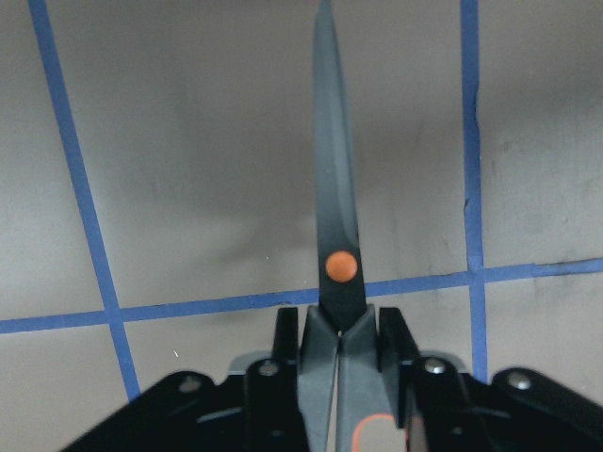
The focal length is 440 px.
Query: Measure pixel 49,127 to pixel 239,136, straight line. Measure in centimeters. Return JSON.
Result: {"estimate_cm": 11.3}
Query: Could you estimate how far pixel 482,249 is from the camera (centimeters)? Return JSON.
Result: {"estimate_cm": 28.0}
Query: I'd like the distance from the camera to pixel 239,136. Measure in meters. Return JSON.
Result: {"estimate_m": 0.262}
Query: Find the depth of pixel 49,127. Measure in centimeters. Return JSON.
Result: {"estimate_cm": 26.1}
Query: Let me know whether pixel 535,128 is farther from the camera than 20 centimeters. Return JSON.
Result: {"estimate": true}
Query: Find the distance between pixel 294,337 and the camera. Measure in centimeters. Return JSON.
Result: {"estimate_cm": 13.0}
